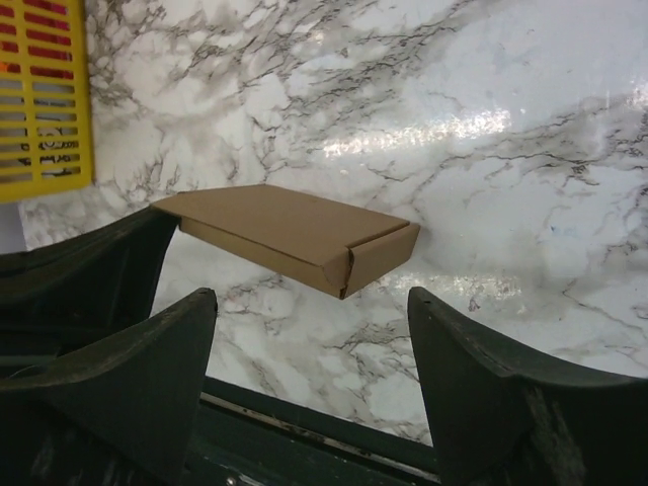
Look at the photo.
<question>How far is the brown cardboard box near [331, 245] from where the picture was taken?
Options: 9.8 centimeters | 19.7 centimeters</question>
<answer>19.7 centimeters</answer>
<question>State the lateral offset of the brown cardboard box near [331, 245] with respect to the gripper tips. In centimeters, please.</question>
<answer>right by 0.9 centimeters</answer>
